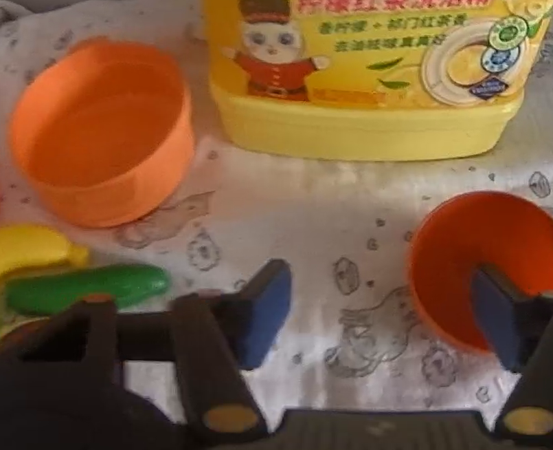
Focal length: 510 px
[request] Work out how far the toy banana located at (16, 263) is from the camera's viewpoint.
[reply] 20.5 cm
[request] Work out how far the spot at (84, 215) is from the camera's viewpoint.
[reply] 21.2 cm
[request] Work out how far the small dark-orange bowl located at (471, 236) is from the camera's viewpoint.
[reply] 18.8 cm
[request] Work out how far the larger light-orange bowl located at (99, 140) is from the camera's viewpoint.
[reply] 24.8 cm
[request] Work out how far the spot at (398, 127) is from the camera's viewpoint.
[reply] 21.6 cm
[request] Work out how far the spot at (166, 42) is from the camera's viewpoint.
[reply] 28.4 cm
[request] How much farther from the viewer is the spot at (89, 148) than the spot at (365, 398)?
[reply] 6.0 cm
